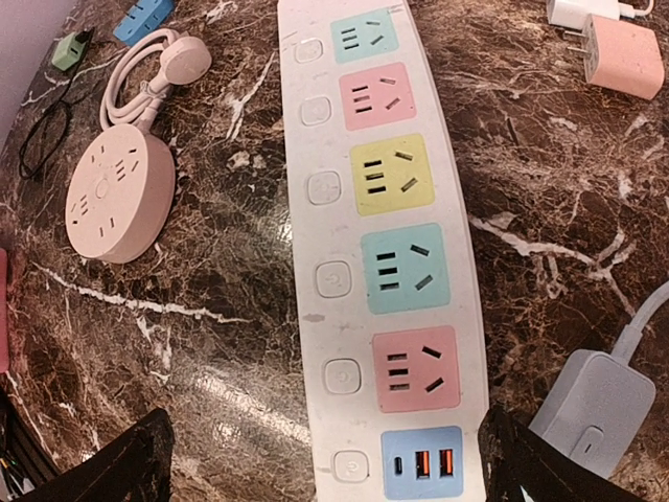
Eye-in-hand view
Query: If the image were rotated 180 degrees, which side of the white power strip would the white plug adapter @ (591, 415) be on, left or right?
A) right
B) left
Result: B
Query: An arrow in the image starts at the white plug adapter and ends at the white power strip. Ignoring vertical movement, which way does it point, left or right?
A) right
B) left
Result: B
